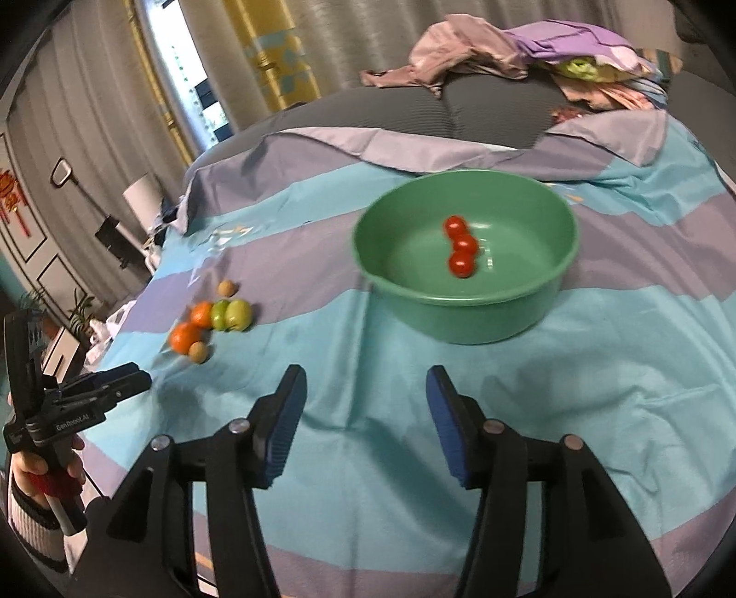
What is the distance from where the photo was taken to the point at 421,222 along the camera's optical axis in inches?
12.66

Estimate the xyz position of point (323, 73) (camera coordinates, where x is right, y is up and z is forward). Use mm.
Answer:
(-171, 843, 788)

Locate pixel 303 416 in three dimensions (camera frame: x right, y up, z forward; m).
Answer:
(-0.047, -0.082, 0.185)

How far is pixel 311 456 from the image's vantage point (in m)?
0.170

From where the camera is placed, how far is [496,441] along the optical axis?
67 millimetres

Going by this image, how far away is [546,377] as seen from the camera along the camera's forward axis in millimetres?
181

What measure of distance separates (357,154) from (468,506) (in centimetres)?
58.5

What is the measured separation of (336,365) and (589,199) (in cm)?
43.7

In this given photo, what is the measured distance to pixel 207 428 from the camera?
0.737 ft

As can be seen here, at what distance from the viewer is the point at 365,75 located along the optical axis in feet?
1.689

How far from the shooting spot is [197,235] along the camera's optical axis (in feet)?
2.114

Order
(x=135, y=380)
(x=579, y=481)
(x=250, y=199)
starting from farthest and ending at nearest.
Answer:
(x=250, y=199)
(x=135, y=380)
(x=579, y=481)

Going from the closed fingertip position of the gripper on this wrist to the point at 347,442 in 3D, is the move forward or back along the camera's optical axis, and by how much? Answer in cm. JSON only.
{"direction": "forward", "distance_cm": 3.6}

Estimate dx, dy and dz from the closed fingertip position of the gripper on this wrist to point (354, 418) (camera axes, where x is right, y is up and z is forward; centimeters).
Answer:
(-1.2, -5.0, 6.6)

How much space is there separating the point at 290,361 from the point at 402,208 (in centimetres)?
20.4

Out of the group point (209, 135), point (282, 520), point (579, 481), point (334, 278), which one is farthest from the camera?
point (209, 135)

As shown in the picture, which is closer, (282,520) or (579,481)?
(579,481)

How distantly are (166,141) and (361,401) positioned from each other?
4.753 feet

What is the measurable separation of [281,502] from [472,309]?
194mm

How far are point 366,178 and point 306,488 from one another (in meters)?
0.528

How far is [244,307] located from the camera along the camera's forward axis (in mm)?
321

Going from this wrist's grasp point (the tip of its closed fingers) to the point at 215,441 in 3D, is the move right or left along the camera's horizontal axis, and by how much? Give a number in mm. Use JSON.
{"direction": "left", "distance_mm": 45}

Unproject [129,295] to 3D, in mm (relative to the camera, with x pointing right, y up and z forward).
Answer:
(-1922, 47, 1650)

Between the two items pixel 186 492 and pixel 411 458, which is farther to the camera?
pixel 411 458

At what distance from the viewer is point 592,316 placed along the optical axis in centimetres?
20.1

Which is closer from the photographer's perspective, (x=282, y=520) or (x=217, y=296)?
(x=282, y=520)

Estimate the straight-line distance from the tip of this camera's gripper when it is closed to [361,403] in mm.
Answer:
90
